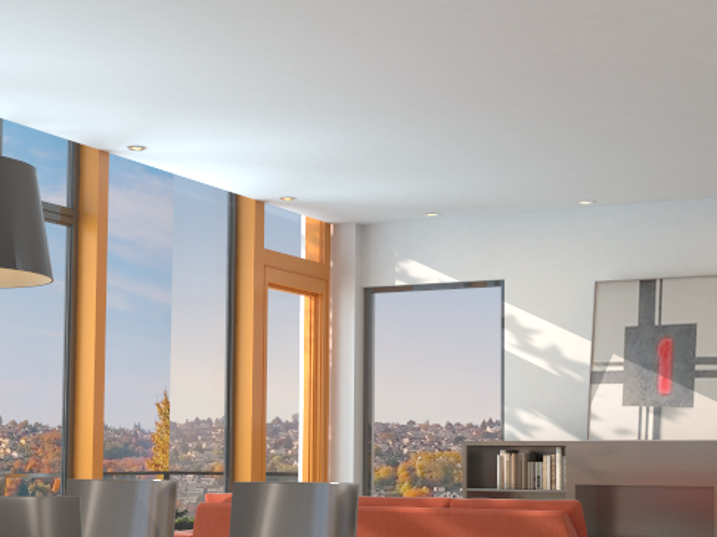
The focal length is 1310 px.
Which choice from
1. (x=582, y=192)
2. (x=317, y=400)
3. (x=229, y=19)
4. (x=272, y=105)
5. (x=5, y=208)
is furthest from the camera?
(x=317, y=400)

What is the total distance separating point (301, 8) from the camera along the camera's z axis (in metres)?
6.29

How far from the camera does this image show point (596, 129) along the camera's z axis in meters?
8.43

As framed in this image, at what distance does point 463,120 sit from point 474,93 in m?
0.61

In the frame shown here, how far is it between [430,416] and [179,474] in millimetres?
2523

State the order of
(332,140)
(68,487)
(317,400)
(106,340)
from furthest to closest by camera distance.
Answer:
1. (317,400)
2. (106,340)
3. (332,140)
4. (68,487)

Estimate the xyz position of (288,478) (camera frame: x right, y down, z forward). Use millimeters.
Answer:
(-609, 1830, 11337)

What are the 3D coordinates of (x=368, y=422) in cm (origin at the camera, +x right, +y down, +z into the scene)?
(9, 141, 1187)

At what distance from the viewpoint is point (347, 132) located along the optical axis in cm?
863

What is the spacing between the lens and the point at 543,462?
33.8 feet

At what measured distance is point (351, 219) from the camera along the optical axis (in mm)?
11797

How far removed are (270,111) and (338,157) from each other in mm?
1272

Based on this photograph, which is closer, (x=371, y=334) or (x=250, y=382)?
(x=250, y=382)

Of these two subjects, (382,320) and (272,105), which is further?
(382,320)

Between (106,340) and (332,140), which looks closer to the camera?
(332,140)

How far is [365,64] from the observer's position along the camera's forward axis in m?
7.15

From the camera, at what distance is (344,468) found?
38.5 ft

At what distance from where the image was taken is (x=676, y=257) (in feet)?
34.9

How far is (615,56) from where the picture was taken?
22.7 feet

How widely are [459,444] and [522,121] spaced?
4.01 meters

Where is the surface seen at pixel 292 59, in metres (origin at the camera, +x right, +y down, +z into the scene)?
(-0.34, -1.10, 7.10)

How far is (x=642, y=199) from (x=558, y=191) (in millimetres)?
800

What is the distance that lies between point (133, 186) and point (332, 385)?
297 centimetres
